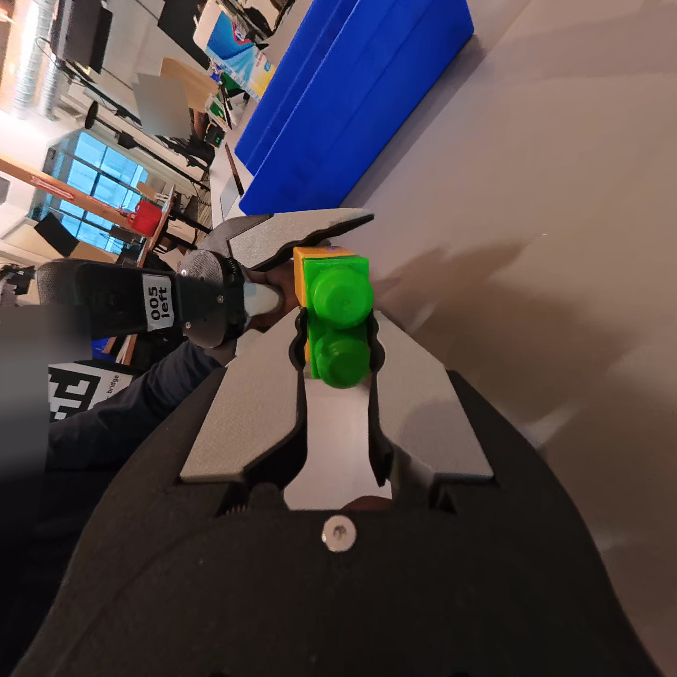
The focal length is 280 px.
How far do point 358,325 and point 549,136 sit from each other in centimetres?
18.5

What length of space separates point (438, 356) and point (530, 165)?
140 mm

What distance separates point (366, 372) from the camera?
0.14 m

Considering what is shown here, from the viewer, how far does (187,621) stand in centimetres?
4.0

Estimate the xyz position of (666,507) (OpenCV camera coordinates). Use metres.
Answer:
(0.122, 0.063, 0.106)

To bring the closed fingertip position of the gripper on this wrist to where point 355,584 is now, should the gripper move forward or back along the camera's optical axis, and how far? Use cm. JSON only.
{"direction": "back", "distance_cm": 10.9}

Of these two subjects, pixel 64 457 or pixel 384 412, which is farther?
pixel 64 457

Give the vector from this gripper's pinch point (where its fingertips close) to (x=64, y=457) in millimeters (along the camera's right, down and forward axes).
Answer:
(-357, 170, 218)

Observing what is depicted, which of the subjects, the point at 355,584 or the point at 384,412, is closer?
the point at 355,584

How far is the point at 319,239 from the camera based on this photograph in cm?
18.2

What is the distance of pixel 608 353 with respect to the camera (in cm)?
13.1

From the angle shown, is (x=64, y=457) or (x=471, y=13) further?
(x=64, y=457)

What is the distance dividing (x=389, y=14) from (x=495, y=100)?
4.63 inches

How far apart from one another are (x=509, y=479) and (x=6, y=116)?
7.02 meters

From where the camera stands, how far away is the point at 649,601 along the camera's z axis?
0.10 meters

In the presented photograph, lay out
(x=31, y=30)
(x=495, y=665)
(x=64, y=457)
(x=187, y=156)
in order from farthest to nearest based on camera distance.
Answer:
(x=31, y=30) > (x=187, y=156) > (x=64, y=457) > (x=495, y=665)

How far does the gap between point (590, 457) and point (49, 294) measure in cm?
26.9

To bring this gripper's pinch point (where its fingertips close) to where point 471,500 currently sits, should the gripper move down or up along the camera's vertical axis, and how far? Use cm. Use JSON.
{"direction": "down", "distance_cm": 4.8}

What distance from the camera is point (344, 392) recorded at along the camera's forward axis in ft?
0.82

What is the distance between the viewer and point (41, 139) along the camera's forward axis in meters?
4.36

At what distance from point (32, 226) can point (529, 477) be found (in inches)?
277.65

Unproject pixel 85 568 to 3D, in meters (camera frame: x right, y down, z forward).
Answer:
(-0.043, 0.039, 0.049)

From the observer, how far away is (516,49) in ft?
0.75

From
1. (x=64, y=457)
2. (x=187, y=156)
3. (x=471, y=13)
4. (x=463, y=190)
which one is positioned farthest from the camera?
(x=187, y=156)

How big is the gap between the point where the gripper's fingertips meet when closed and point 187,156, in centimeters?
198.2

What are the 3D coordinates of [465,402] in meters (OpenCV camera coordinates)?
(0.036, 0.018, 0.082)

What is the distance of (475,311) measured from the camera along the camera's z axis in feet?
0.60
